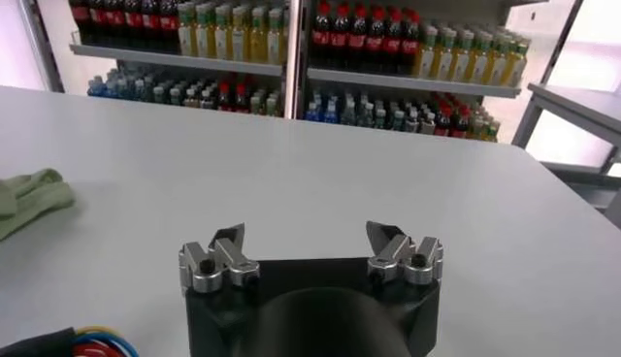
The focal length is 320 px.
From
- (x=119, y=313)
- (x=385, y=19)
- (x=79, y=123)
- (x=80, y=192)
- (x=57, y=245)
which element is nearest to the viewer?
(x=119, y=313)

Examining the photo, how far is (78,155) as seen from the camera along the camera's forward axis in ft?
1.39

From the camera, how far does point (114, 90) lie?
4.604ft

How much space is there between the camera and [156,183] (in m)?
0.39

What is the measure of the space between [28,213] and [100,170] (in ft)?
0.33

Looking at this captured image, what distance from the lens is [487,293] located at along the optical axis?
0.29 meters

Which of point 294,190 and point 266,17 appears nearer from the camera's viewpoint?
point 294,190

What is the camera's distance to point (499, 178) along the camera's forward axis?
481mm

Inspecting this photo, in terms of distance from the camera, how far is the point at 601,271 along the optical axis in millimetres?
327

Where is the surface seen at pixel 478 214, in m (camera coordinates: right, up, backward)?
(0.203, -0.040, -0.396)

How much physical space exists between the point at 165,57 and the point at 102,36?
0.31 meters

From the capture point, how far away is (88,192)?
35.9cm

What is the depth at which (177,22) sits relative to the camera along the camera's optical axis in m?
1.29

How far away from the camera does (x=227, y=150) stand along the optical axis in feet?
1.55

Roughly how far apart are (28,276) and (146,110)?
388mm

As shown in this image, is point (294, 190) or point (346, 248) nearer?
point (346, 248)

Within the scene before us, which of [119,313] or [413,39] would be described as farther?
[413,39]

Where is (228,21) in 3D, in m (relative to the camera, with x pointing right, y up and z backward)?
(-0.345, 0.646, -1.288)

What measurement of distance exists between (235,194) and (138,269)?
0.14m

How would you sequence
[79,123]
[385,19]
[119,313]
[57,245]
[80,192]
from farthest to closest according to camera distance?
1. [385,19]
2. [79,123]
3. [80,192]
4. [57,245]
5. [119,313]

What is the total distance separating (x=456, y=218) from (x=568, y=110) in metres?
0.91

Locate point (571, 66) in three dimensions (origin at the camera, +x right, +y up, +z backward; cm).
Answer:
(146.8, 66.2, -182.2)

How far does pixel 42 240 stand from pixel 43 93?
45.7 centimetres
